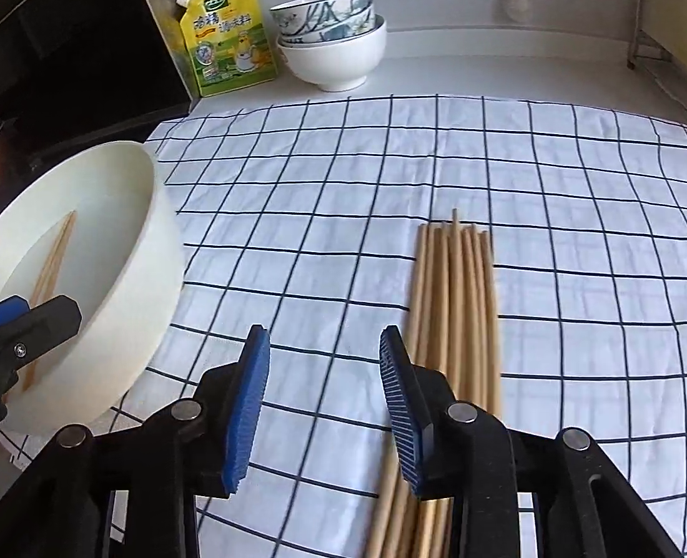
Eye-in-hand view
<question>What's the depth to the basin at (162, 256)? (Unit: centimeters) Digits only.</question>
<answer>23.8</answer>
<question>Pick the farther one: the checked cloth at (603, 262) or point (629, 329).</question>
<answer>checked cloth at (603, 262)</answer>
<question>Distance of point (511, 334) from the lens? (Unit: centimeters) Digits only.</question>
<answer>22.0</answer>
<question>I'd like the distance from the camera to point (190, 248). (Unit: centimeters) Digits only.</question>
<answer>31.7</answer>
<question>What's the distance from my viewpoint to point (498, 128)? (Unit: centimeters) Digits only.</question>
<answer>32.5</answer>
